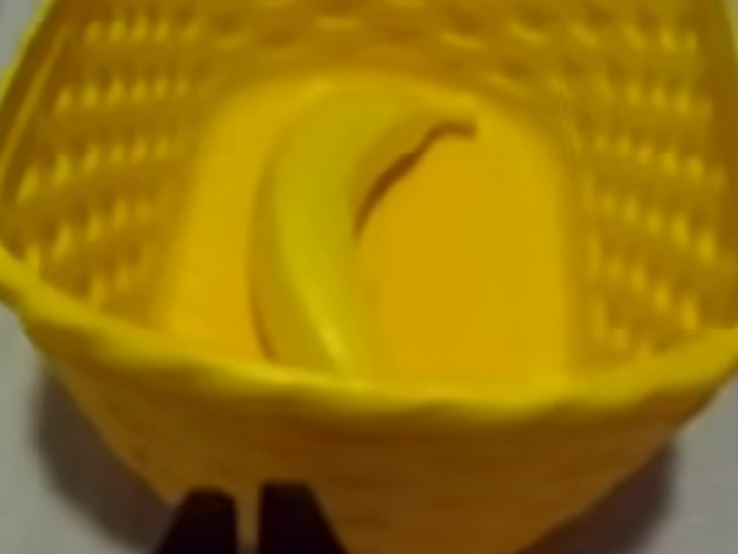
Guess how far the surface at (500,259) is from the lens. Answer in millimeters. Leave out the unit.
350
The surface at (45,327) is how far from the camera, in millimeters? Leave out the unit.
196
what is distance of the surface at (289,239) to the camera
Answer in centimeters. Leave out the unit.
32.3
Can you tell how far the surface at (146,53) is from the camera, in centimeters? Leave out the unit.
32.3
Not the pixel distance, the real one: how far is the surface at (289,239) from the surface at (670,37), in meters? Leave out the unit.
0.134
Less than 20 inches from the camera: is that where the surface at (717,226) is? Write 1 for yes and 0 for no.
1
